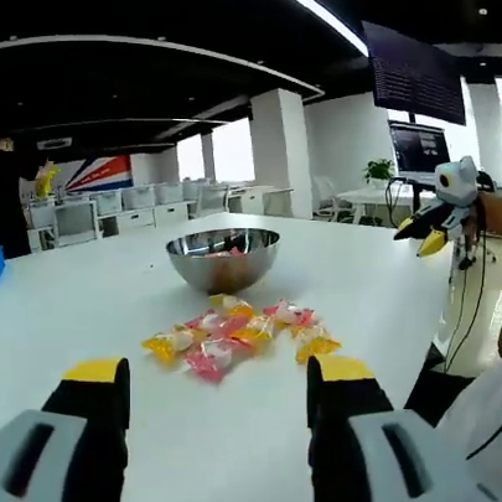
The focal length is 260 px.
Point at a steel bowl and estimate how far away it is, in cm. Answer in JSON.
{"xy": [223, 258], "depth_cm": 36.4}
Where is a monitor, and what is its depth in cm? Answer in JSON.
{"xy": [420, 146], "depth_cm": 79.9}
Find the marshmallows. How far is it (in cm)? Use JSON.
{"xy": [238, 336], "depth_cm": 27.9}
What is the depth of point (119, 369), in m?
0.089
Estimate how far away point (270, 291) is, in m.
0.436
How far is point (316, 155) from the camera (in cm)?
497.7
